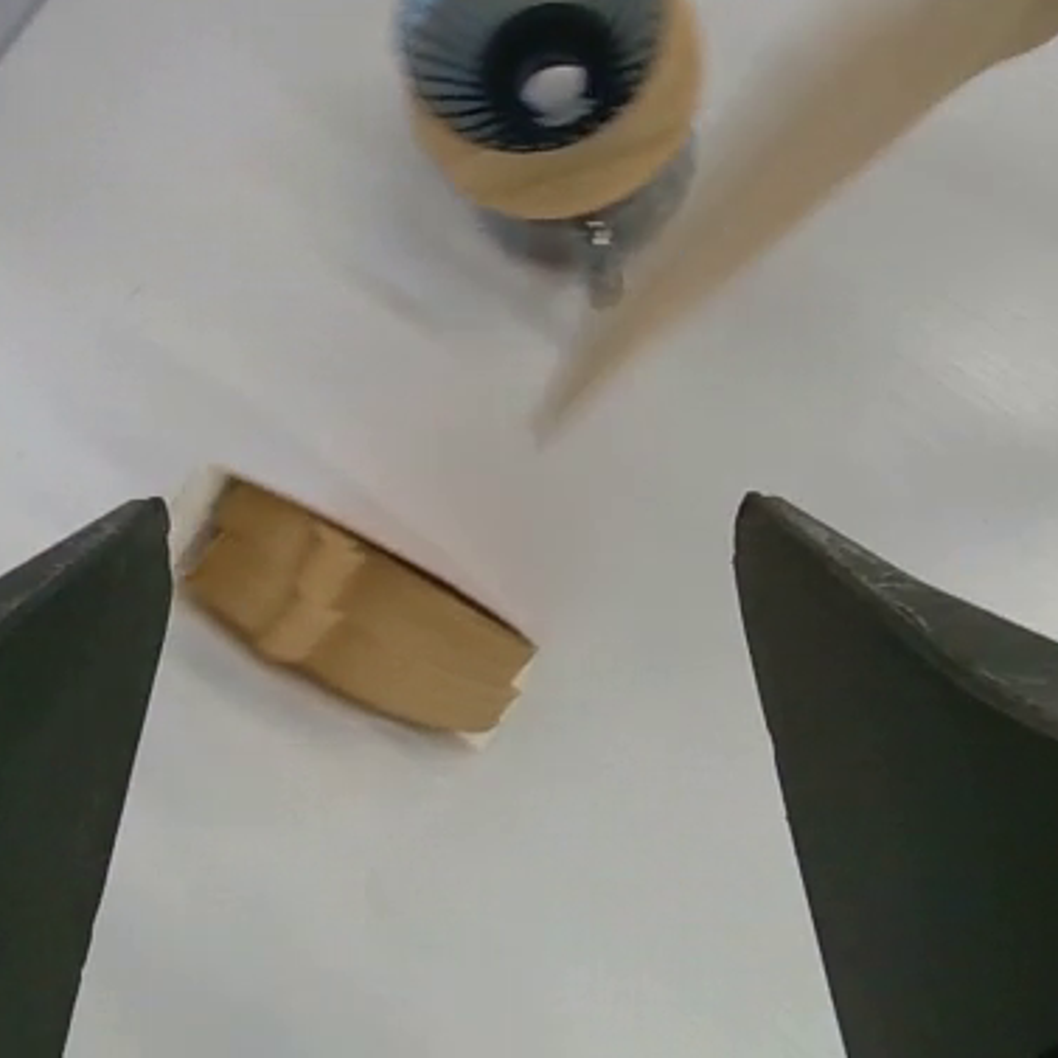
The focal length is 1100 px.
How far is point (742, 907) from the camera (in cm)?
45.3
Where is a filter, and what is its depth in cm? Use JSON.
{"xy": [545, 26], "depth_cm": 44.8}
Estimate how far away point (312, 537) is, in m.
0.42
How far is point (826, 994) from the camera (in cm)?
43.8
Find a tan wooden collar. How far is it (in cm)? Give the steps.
Location: (315, 596)
Opposite edges: (318, 684), (385, 551)
Span in pixels = sqrt((385 - 318)**2 + (684 - 551)**2) = 149 px
Actual span ~ 5.7 cm
Depth = focal length * actual span / span in pixels = 1100 * 5.7 / 149 = 42.1 cm
